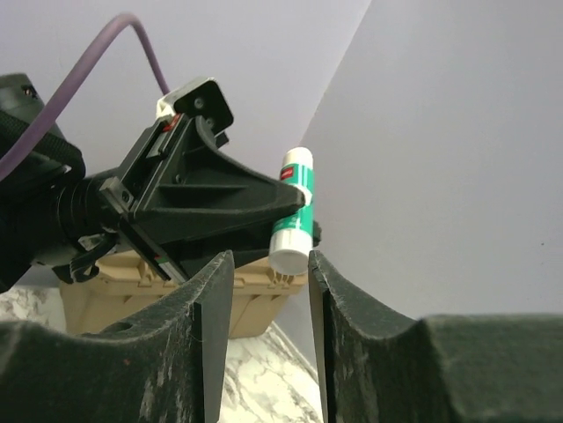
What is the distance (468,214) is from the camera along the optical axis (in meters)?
0.626

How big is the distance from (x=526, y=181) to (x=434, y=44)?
1.094 ft

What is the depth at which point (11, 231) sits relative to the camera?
0.227m

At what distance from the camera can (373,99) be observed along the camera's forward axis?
78.3 cm

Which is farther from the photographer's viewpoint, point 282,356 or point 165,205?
point 282,356

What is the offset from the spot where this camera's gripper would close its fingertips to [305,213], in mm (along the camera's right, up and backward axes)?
(16, 20, -17)

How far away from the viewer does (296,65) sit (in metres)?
0.790

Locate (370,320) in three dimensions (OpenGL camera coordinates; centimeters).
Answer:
(1.9, -2.3, -7.5)

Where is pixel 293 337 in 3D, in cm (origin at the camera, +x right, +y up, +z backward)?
(2.3, -31.1, -86.5)

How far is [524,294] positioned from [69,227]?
0.644 m

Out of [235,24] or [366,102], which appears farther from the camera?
[366,102]

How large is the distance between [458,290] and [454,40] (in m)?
0.482

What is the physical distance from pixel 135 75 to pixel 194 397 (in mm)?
634

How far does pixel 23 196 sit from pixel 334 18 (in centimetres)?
76.5

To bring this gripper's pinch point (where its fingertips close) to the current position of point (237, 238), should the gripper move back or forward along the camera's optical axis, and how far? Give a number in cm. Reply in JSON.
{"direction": "forward", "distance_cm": 3.2}

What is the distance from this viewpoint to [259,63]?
729mm

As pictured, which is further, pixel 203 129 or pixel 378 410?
pixel 203 129

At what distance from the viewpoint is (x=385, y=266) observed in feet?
2.384

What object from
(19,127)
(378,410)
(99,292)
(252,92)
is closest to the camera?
(378,410)

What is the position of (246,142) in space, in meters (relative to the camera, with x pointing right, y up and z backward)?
(-0.088, 0.169, -0.814)

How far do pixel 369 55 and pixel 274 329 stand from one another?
702mm

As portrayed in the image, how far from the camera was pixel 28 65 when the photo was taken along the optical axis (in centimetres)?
50.6

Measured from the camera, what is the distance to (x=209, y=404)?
98 mm

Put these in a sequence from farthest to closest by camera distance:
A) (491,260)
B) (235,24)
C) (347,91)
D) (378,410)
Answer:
(347,91) → (235,24) → (491,260) → (378,410)

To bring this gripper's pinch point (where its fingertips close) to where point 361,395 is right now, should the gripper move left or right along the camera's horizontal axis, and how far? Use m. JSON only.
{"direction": "right", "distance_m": 0.019}

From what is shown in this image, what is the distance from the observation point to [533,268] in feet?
1.816

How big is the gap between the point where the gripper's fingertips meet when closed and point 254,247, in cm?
3.4
